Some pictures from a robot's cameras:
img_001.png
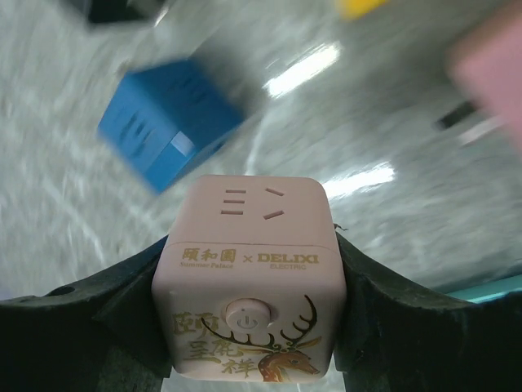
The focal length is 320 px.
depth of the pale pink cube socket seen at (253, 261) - 92 mm
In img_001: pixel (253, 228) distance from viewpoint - 103 mm
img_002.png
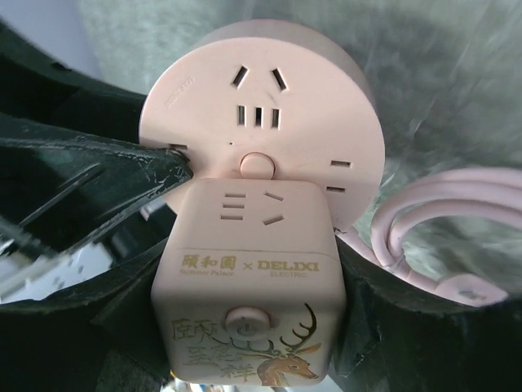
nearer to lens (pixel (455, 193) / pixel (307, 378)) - pixel (307, 378)
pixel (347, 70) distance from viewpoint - 109 mm
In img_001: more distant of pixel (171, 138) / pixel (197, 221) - pixel (171, 138)
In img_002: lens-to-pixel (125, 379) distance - 78 mm
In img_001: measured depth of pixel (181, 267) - 92 mm
